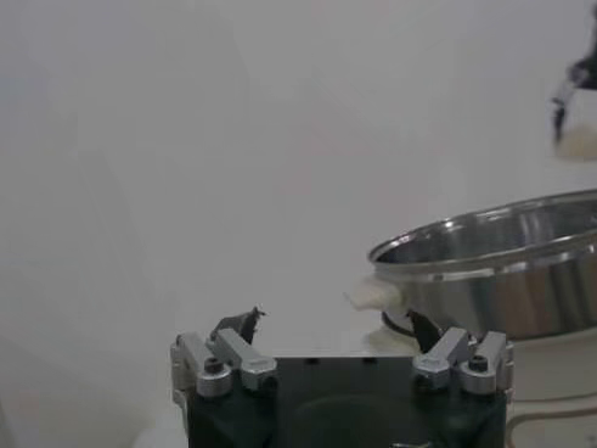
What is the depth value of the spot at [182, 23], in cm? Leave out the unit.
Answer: 66.0
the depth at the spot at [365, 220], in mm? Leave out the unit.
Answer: 744
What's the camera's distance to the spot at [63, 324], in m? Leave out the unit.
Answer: 0.655
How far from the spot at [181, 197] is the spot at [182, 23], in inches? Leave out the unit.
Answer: 11.2
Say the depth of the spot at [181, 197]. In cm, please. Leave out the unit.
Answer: 67.8
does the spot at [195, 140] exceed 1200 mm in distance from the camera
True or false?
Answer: False
